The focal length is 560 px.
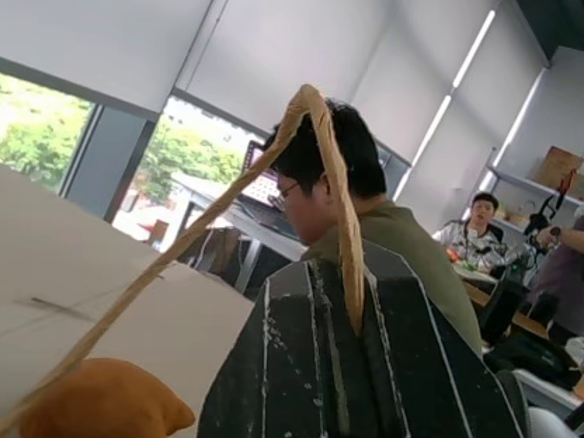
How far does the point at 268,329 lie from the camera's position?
0.224ft

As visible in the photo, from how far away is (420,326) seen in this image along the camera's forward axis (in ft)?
0.219

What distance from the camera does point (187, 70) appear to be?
1676 millimetres

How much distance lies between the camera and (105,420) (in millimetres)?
271

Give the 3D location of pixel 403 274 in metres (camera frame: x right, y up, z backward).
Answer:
(0.015, -0.008, -0.075)

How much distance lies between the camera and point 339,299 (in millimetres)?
74

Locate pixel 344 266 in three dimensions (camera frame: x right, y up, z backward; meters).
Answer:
(0.007, -0.006, -0.077)

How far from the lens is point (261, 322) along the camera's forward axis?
0.228 ft

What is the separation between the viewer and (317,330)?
6.8 centimetres

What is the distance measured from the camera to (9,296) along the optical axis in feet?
1.390

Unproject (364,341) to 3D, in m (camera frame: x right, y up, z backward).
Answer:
(0.009, -0.015, -0.067)

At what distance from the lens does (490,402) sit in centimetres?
6.1
